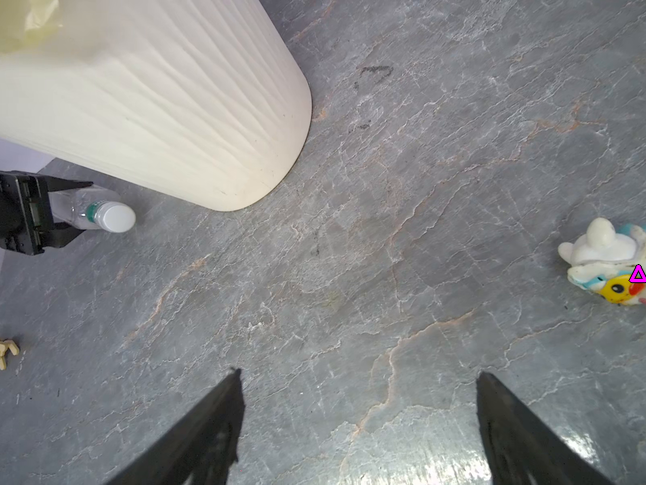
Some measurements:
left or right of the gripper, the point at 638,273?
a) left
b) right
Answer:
b
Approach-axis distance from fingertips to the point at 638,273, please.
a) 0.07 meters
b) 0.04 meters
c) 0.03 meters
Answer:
a
